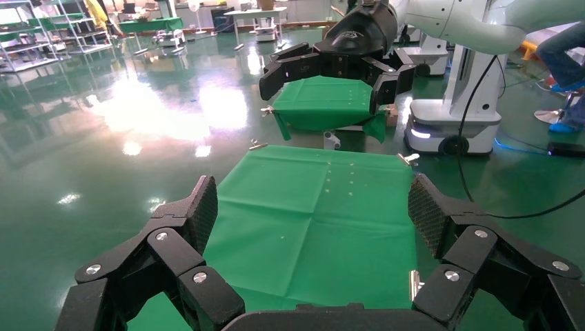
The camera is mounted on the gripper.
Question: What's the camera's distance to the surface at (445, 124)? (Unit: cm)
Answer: 176.5 cm

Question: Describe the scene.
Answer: A black gripper reaches over a surface covered with a green cloth held by metal clips. Another robot arm with a black gripper is ahead, near a second green-covered surface. Shelves and more tables stand in the background of a large room with a glossy floor.

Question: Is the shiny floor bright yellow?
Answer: No, the shiny floor is dark green.

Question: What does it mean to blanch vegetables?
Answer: Boil briefly, then cool in ice water.

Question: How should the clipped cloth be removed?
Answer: Release the metal clips at its edges first, then lift the cloth gently so it doesn't snag.

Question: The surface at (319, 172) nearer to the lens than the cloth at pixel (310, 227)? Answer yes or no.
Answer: no

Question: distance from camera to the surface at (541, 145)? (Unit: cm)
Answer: 187.9 cm

